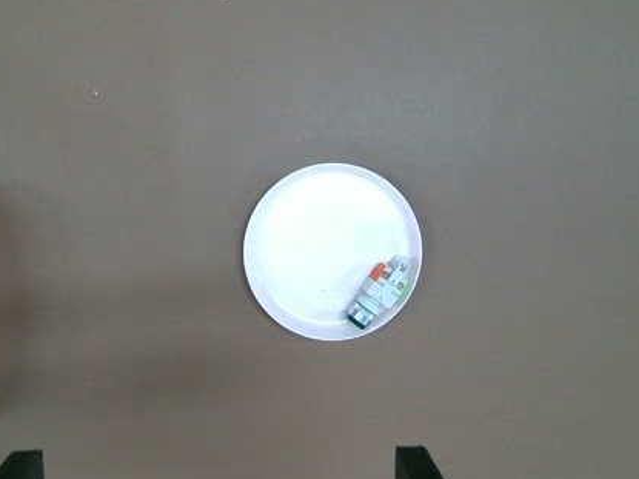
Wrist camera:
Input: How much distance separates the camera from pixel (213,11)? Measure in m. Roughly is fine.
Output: 0.61
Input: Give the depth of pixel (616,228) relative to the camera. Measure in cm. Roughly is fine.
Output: 66
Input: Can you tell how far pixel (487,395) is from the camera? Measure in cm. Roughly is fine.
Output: 66
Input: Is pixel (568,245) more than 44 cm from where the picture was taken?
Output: Yes
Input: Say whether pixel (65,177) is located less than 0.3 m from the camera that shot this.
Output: No
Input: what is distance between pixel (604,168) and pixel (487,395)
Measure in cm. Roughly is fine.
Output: 27
